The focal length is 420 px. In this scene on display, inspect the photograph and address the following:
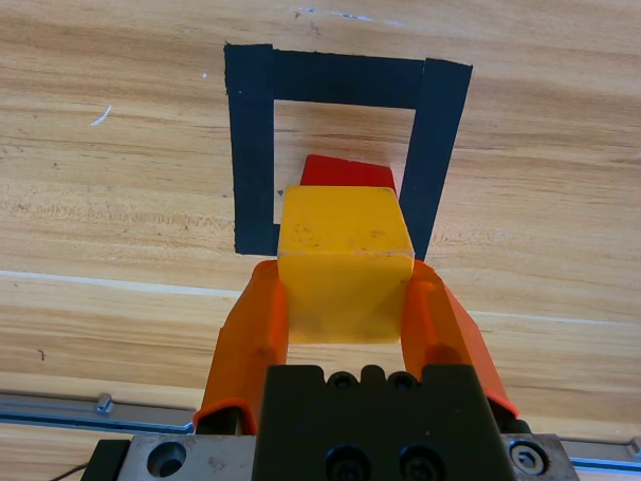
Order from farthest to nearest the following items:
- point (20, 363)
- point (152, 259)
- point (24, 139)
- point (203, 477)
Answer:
point (20, 363)
point (152, 259)
point (24, 139)
point (203, 477)

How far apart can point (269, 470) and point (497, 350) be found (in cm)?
22.8

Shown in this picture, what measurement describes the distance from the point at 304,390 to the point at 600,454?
0.32m

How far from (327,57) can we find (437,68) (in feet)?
0.15

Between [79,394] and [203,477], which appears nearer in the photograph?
[203,477]

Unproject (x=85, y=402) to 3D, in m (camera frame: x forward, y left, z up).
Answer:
(0.300, 0.173, -0.119)

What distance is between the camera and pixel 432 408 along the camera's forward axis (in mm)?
72

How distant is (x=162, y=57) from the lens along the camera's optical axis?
176 millimetres

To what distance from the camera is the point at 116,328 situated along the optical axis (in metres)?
0.26

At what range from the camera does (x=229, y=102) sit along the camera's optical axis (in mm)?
184

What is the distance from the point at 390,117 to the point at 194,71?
8.7 cm

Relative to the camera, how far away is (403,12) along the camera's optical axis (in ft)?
0.53

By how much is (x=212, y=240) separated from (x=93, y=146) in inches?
2.82

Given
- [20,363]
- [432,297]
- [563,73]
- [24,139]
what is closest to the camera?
[432,297]

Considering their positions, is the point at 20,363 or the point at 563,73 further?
the point at 20,363

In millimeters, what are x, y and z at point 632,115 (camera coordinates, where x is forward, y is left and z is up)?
(177, -135, 54)

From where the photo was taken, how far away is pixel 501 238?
212mm

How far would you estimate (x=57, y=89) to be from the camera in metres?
0.19

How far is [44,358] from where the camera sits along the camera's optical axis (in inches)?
11.09

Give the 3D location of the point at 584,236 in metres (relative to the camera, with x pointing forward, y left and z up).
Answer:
(0.209, -0.135, 0.002)

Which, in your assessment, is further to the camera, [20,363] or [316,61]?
[20,363]

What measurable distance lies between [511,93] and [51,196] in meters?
0.23

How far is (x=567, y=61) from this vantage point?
0.550 feet
